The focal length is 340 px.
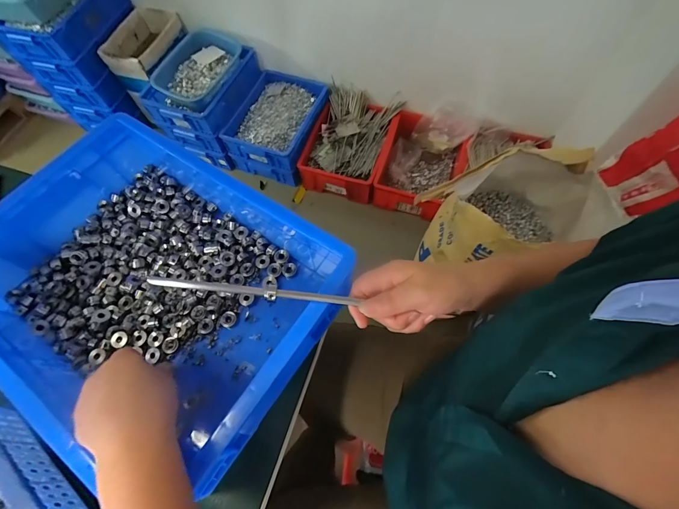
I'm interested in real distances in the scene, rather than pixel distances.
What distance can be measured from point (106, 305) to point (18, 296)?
0.128 m

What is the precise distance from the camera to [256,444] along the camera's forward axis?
0.402 m

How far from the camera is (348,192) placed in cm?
139.0

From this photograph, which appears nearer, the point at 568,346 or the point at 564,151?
the point at 568,346

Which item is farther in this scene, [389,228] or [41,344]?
[389,228]

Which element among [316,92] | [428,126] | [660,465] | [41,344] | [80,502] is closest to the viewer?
[660,465]

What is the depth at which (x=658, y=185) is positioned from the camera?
771 millimetres

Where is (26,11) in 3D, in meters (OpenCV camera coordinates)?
(-1.114, -0.866, 1.199)

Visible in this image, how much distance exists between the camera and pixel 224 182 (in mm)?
415

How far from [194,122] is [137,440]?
4.455 feet

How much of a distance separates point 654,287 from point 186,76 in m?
1.709

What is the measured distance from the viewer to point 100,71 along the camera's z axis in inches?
56.26

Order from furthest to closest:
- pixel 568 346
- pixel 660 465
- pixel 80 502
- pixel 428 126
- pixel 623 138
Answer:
1. pixel 428 126
2. pixel 623 138
3. pixel 80 502
4. pixel 568 346
5. pixel 660 465

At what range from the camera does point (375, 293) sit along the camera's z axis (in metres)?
0.334

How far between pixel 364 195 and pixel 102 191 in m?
0.990

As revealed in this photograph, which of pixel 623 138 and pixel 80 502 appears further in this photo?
pixel 623 138

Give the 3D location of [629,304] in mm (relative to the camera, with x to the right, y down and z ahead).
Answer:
(159, 27, 184)

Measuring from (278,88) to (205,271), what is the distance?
4.454 ft

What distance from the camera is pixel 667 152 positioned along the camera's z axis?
731 mm

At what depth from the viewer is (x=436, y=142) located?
138.4 centimetres

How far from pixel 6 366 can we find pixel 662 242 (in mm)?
564

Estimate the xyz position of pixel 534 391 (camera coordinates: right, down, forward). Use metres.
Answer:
(0.117, 0.083, 0.202)

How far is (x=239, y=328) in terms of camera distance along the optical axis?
43.1cm
